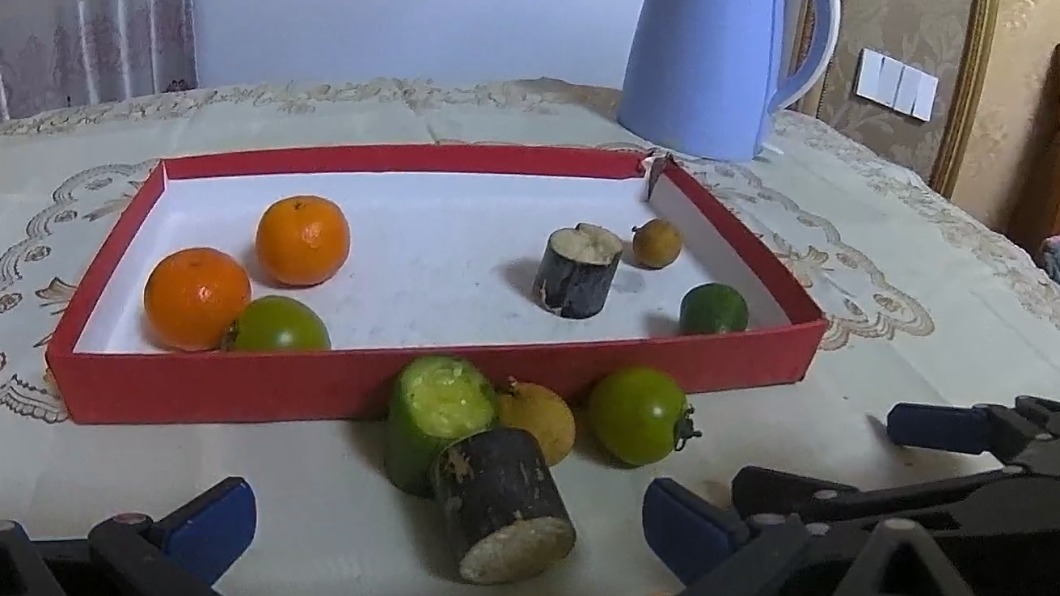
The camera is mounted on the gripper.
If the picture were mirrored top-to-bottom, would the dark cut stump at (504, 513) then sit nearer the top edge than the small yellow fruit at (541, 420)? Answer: yes
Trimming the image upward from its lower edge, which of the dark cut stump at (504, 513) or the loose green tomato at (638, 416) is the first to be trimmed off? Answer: the dark cut stump
